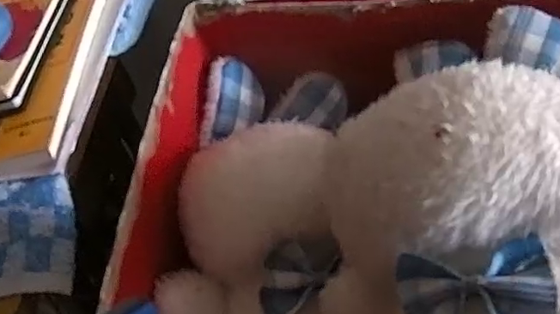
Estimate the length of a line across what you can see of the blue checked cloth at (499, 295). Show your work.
Real span: about 3.8 cm
Opposite edges: (402, 309), (556, 288)
Apparent span = sqrt((556 - 402)^2 + (309 - 288)^2) = 155 px
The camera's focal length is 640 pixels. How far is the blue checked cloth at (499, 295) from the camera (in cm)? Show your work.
Distance = focal length * real span / apparent span = 640 * 3.8 / 155 = 15.7 cm
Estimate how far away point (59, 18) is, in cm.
46.3
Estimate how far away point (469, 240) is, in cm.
15.1
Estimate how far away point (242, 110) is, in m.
0.25
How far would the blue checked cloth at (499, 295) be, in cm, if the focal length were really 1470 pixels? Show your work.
Distance = focal length * real span / apparent span = 1470 * 3.8 / 155 = 36.0 cm
